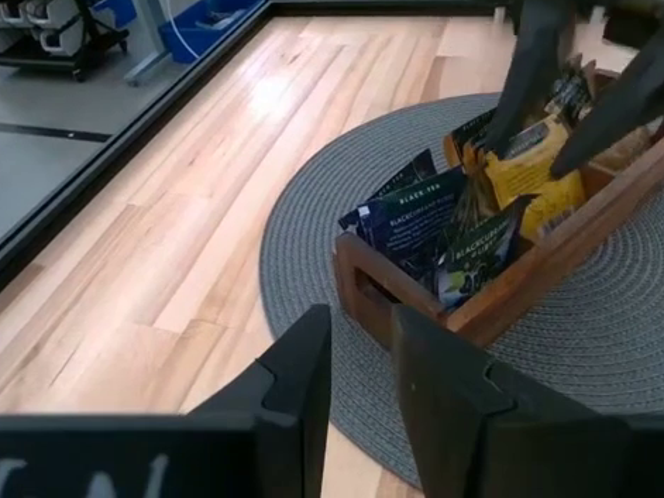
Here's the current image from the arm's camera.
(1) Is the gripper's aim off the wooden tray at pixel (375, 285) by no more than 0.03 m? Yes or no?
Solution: No.
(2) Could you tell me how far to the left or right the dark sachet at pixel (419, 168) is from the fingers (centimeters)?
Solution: 4.2 cm right.
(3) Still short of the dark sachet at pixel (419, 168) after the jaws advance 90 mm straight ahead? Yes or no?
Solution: Yes.
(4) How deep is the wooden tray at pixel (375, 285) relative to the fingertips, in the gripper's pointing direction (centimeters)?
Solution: 11.3 cm.
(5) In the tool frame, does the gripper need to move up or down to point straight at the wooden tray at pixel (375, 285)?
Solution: Down.
